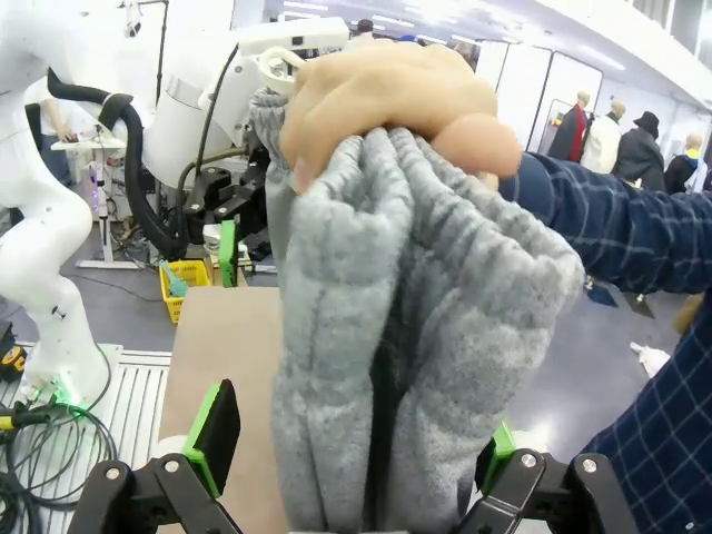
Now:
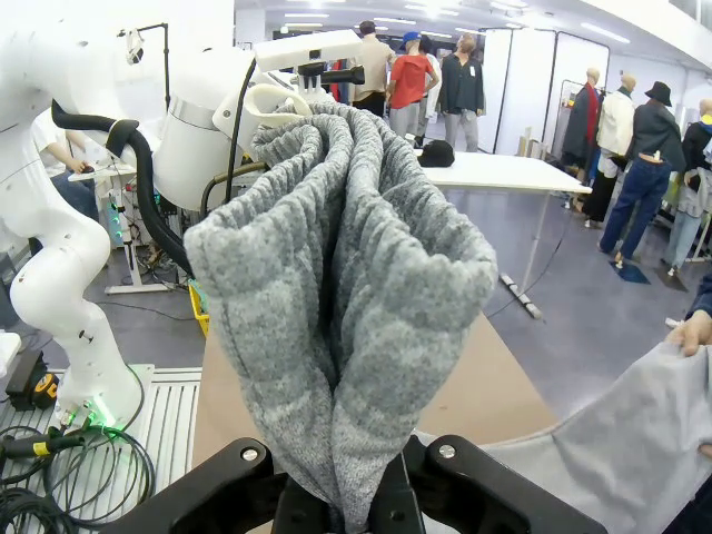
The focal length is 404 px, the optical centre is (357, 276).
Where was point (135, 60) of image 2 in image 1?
[131, 34]
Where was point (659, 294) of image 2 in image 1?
[625, 318]
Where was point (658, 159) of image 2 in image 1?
[638, 187]
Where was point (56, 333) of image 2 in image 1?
[29, 307]
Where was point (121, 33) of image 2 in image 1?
[122, 5]
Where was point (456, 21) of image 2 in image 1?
[454, 29]
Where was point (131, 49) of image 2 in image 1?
[130, 22]
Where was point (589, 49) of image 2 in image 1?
[582, 71]
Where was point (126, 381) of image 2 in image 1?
[94, 360]
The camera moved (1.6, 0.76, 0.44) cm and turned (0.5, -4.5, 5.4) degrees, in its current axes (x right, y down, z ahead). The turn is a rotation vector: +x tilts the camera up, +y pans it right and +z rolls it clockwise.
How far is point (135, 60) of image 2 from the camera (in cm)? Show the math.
Same point in image 1: (131, 34)
Lens distortion: too large to triangulate
Depth by eye ≈ 188.4 cm
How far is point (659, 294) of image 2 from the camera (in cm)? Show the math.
Same point in image 1: (625, 318)
Lens distortion: too large to triangulate
Depth by eye ≈ 261.7 cm
